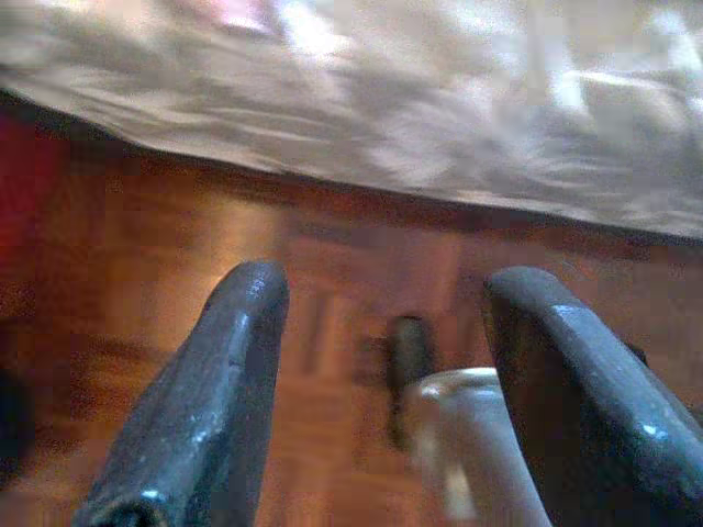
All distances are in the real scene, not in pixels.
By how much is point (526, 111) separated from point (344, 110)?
127 millimetres

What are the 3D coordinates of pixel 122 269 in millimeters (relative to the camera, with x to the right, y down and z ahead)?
(-406, 13, 782)

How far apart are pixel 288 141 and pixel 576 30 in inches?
8.94

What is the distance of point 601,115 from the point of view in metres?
0.29

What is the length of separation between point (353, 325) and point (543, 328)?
0.61 metres

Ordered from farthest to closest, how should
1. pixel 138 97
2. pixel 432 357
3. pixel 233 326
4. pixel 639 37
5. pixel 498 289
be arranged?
1. pixel 432 357
2. pixel 138 97
3. pixel 639 37
4. pixel 498 289
5. pixel 233 326

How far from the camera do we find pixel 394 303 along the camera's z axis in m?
0.68

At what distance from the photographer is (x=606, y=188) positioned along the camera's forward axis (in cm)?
38.1

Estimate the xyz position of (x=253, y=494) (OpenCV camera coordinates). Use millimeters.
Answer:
(-15, 37, 69)

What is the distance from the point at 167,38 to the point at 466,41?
0.19 m

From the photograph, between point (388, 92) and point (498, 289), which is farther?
point (388, 92)

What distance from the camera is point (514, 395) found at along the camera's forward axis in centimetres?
8.7

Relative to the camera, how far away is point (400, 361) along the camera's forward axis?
648mm

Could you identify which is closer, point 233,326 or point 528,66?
point 233,326

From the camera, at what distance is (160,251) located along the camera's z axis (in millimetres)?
766

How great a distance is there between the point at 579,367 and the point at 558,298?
0.02 meters

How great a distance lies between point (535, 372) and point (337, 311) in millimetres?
606

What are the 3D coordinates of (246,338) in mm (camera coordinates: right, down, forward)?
(-16, 12, 69)

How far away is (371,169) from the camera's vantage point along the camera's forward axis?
1.338ft

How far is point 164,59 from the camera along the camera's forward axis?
0.974 ft

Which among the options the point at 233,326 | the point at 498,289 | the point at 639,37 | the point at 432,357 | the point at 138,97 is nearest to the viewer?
the point at 233,326

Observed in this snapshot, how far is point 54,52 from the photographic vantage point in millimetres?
303
